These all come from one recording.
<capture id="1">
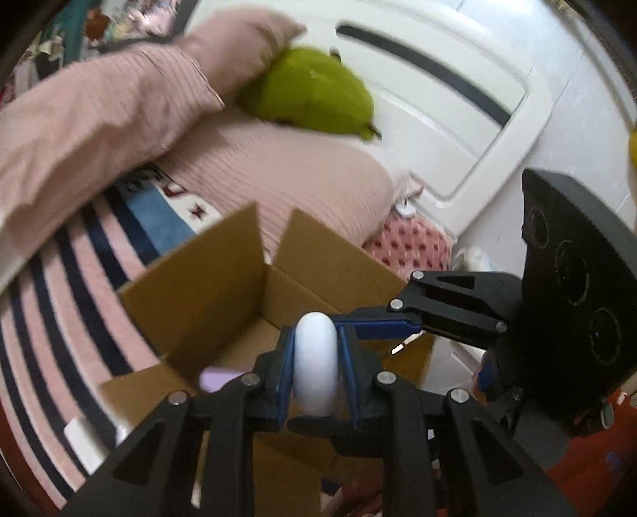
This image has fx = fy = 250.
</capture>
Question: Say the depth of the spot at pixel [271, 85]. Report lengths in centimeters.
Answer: 42.1

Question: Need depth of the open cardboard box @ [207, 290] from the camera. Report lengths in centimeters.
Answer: 17.9

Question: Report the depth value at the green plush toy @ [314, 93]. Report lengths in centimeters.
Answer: 42.3

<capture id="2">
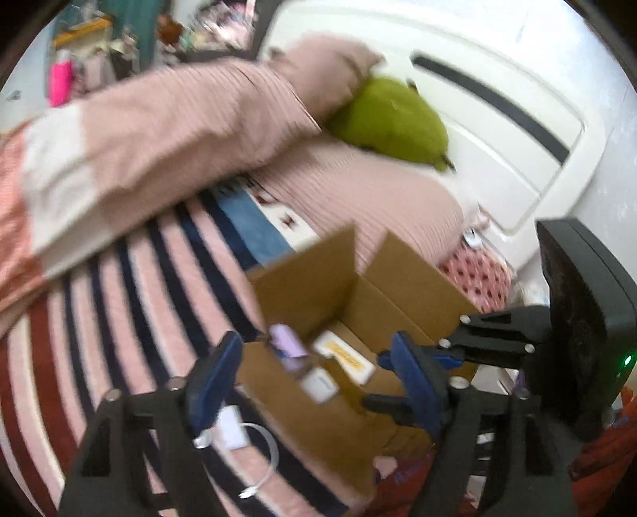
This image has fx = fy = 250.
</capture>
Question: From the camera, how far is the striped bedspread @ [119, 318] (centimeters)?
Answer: 27.0

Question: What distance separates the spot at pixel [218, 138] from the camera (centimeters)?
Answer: 36.1

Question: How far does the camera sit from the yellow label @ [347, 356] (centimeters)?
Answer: 30.9

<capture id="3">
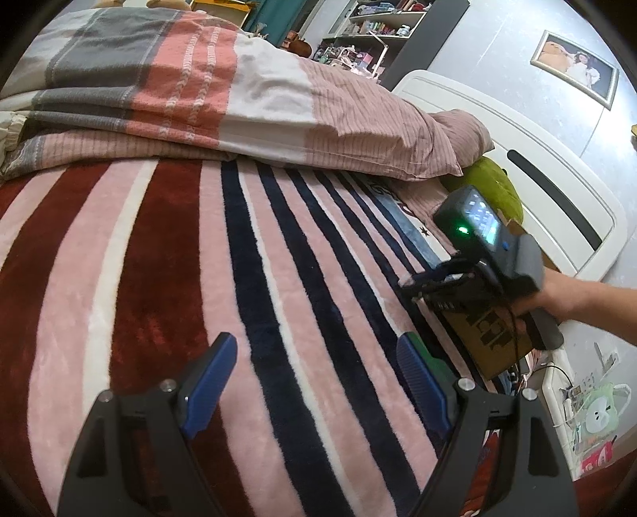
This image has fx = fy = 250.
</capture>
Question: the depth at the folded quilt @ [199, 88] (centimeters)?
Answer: 27.2

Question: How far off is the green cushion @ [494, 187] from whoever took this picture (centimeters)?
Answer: 60.4

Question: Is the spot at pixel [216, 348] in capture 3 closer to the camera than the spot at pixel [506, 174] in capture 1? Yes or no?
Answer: yes

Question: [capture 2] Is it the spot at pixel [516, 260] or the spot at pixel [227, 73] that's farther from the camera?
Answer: spot at pixel [516, 260]

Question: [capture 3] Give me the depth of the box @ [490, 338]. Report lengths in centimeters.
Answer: 25.9

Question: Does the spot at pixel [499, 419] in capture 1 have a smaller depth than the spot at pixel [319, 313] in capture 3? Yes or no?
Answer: yes

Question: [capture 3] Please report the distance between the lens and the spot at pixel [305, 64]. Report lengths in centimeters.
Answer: 42.3

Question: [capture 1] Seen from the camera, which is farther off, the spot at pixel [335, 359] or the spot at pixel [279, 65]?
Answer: spot at pixel [279, 65]

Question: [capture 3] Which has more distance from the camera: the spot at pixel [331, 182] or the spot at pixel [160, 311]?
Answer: spot at pixel [331, 182]

